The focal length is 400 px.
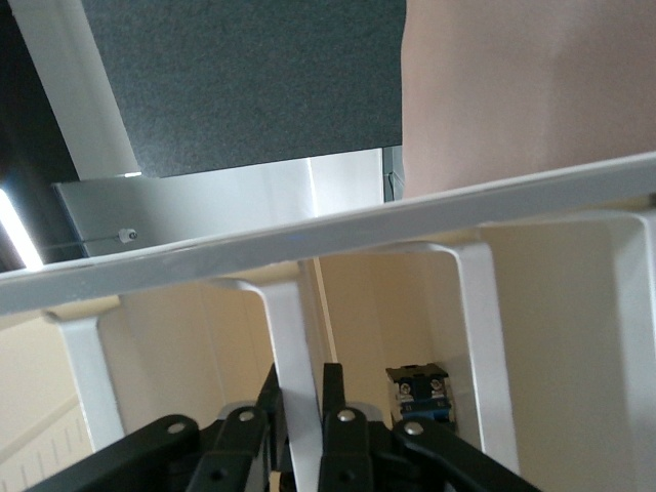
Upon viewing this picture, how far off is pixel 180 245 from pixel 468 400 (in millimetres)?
122

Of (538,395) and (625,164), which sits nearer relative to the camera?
(625,164)

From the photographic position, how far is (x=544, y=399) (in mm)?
240

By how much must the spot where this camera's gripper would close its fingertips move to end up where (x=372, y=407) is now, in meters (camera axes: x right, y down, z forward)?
(0.032, 0.022, 0.047)

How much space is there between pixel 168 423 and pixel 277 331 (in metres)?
0.041

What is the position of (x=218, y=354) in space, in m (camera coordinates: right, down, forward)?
(-0.068, 0.063, 0.241)

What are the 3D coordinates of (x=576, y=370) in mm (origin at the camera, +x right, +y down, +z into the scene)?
(127, 62, 203)

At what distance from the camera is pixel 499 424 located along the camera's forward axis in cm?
14.0

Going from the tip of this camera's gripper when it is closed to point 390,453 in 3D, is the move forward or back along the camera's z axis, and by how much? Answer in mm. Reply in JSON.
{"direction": "back", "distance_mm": 55}

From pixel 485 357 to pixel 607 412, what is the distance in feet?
0.322

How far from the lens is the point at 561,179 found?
12.5 cm

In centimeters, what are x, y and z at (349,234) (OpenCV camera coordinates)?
(0.5, -0.5, 12.3)

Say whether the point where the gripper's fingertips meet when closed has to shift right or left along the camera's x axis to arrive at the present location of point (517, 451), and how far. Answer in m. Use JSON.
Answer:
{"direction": "right", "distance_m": 0.077}

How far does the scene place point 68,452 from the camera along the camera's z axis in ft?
0.665

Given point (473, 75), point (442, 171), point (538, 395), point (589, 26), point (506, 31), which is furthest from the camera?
point (442, 171)

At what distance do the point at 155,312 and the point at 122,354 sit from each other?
0.113 ft

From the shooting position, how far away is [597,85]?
19.2cm

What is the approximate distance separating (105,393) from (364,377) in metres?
0.163

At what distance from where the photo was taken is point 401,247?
137 mm

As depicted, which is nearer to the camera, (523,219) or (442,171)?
(523,219)

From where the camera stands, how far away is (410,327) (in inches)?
9.42

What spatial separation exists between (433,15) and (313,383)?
0.395m

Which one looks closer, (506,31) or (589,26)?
(589,26)

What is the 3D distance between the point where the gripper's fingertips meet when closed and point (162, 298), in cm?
8.1

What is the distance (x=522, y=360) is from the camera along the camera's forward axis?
0.253 m

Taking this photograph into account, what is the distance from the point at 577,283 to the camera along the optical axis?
0.186 meters

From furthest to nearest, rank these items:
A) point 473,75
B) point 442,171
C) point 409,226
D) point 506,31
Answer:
point 442,171 → point 473,75 → point 506,31 → point 409,226
